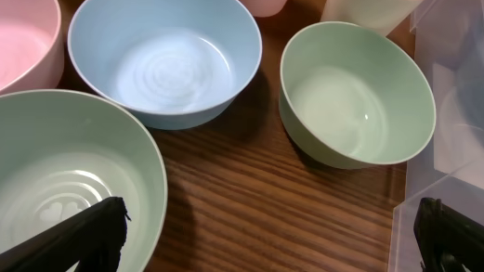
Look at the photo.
The gripper is, relative to the light blue bowl located at (165, 40) in this image, on the right.
Carrying the large bowl located at (69, 154) to the light blue bowl located at (165, 40) means a horizontal move to the right in the frame.
Looking at the image, the light blue bowl located at (165, 40) is positioned relative to the large bowl located at (69, 154) in this vertical direction: up.
